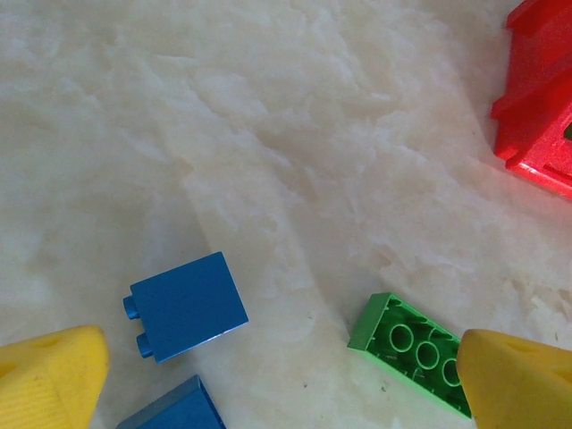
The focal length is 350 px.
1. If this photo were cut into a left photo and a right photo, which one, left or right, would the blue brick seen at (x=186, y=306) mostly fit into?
left
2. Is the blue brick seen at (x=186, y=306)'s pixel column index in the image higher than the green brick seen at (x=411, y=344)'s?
no
